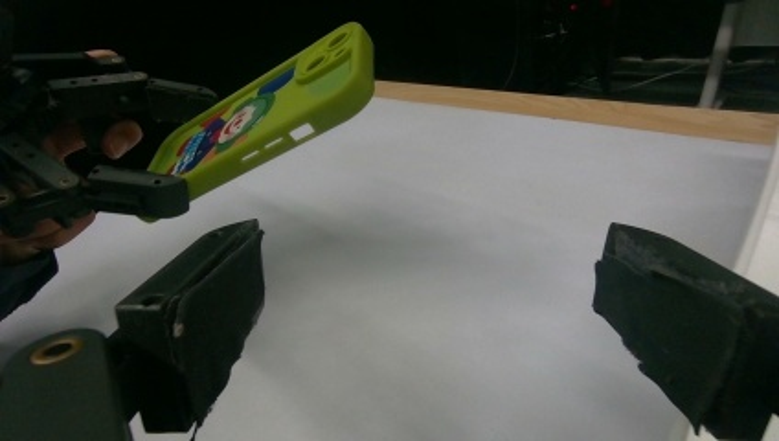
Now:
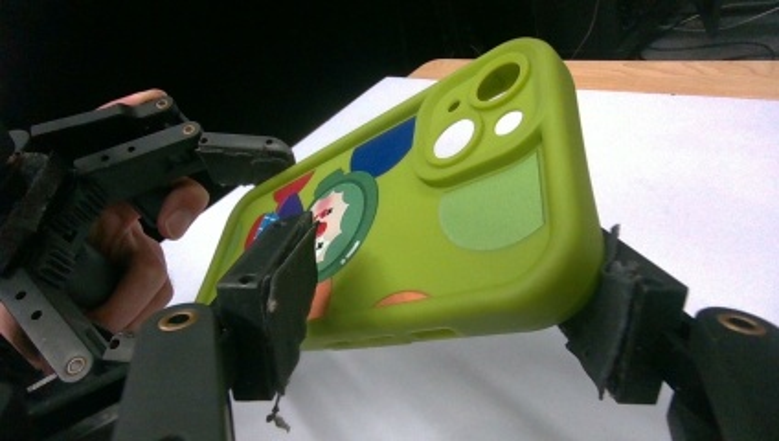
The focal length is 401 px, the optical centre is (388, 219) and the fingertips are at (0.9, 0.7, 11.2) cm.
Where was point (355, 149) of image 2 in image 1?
[261, 86]
